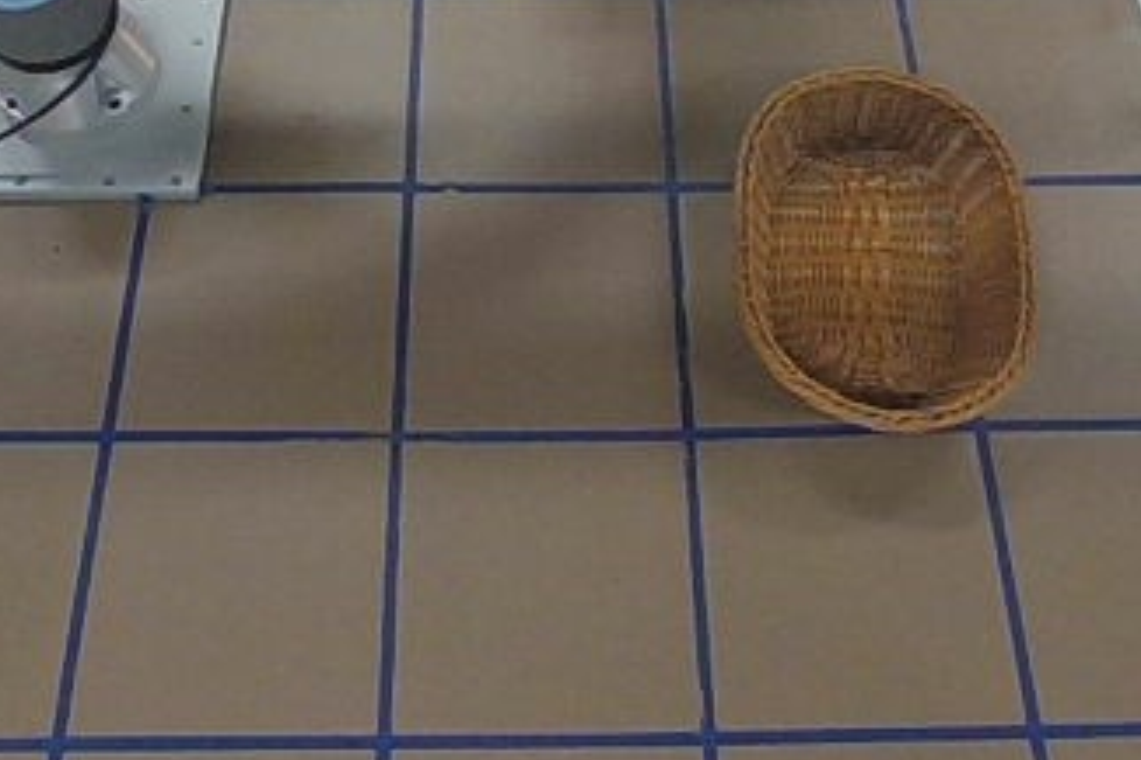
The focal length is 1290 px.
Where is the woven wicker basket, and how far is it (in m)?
(887, 250), 1.124 m
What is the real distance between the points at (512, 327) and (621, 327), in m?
0.093
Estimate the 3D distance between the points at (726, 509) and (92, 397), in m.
0.533
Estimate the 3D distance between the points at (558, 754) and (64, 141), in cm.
69.0
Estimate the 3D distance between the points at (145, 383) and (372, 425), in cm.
19.8
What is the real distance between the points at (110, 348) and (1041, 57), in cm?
90.8
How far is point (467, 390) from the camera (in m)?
1.085
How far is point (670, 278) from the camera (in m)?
1.134
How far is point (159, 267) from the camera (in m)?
1.142
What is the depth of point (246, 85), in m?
1.239
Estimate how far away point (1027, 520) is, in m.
1.025
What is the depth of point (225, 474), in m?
1.050
